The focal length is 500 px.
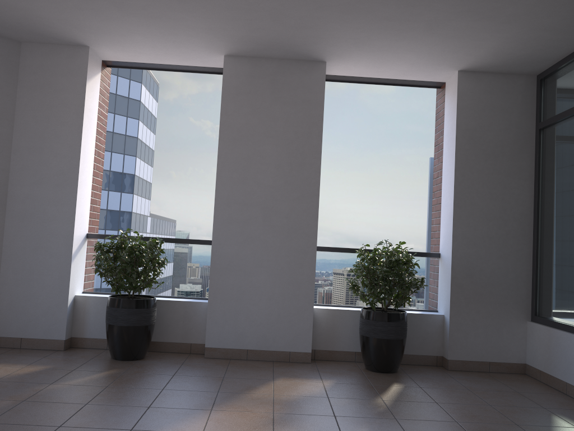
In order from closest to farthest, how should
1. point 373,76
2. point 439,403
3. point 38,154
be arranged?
point 439,403 → point 38,154 → point 373,76

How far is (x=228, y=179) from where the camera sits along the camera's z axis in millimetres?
4764

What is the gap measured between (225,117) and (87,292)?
2.23 m

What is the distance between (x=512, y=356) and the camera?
15.5ft

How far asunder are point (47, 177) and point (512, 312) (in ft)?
15.1

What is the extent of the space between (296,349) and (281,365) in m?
0.22

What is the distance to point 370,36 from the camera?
4.24 meters

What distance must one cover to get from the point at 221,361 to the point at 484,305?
2.54 metres

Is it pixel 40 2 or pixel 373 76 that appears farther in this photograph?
pixel 373 76

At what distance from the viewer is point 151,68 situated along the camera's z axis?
531cm

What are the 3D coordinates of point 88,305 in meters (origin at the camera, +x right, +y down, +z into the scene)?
(-1.92, 0.87, 4.80)

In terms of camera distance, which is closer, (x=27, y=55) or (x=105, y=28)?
(x=105, y=28)

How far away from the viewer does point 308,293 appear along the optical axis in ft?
15.5

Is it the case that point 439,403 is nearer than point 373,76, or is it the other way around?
point 439,403

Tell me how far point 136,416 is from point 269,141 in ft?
8.96

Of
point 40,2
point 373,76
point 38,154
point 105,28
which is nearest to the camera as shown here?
point 40,2

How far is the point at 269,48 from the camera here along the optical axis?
461 centimetres

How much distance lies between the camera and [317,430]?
117 inches

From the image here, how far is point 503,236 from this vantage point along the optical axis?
4.80 meters

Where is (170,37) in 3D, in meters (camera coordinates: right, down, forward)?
(-1.05, -1.60, 4.48)

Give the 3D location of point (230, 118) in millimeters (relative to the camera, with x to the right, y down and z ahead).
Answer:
(-544, -934, 4802)

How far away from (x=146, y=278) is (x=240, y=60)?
2.26m

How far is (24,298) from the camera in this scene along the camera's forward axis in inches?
183
